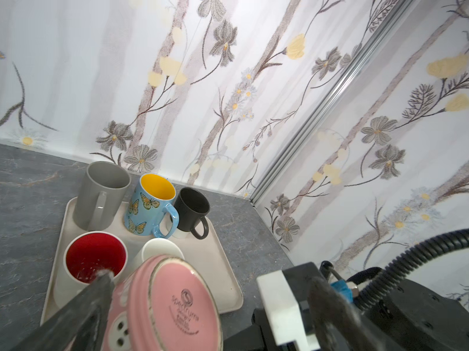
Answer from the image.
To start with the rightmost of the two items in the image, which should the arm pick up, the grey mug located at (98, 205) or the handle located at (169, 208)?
the handle
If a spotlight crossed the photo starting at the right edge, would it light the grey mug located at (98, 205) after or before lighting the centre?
after
